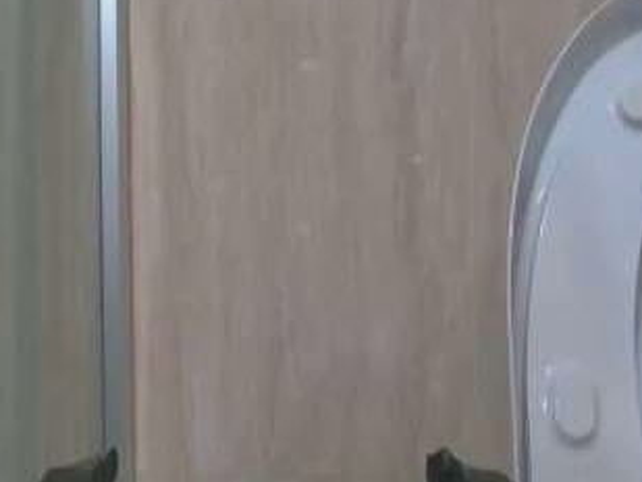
For this photo, is the spot at [316, 408] or the spot at [532, 154] closer to the camera?
=> The spot at [532, 154].
For this photo, is the spot at [512, 138] or the spot at [620, 165] closer to the camera?
=> The spot at [620, 165].
For this photo, is the spot at [381, 449] or the spot at [25, 142] closer to the camera?
=> The spot at [25, 142].
How far is the spot at [312, 296] from me, looking through this camera? Measure in cm.
=> Approx. 84.8 cm.
